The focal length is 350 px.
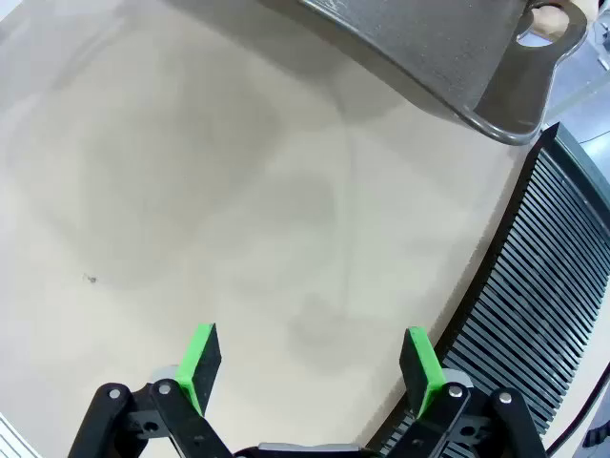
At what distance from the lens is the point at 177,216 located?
0.861 ft

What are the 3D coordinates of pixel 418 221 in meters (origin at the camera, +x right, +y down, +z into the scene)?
(0.100, -0.012, 0.293)

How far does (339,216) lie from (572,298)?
0.27m

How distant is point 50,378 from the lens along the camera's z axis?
22.2 centimetres

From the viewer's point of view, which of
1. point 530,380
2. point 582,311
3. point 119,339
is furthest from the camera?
point 582,311

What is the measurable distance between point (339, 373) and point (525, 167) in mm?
287

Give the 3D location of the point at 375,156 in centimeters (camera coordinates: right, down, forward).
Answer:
(6.2, -7.0, 29.6)

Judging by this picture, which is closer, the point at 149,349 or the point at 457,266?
the point at 149,349

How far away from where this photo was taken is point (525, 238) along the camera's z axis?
284 mm

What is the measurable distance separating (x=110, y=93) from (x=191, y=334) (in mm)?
231

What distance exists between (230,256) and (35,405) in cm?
23.7

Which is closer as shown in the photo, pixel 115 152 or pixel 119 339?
pixel 119 339

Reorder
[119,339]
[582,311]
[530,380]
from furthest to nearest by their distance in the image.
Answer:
[582,311] > [530,380] > [119,339]

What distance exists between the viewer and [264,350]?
256 millimetres

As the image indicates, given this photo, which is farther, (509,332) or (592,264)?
(592,264)

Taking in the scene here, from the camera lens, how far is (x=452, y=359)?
0.25 metres

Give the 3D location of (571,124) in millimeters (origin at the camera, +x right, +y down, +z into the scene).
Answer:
(359, -150, 349)

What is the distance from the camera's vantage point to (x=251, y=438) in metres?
0.24

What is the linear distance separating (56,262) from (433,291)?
0.33m

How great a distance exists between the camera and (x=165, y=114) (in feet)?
0.90

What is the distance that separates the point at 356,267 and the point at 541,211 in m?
0.21

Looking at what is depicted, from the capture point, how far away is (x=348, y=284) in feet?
0.90

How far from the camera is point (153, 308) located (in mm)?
248
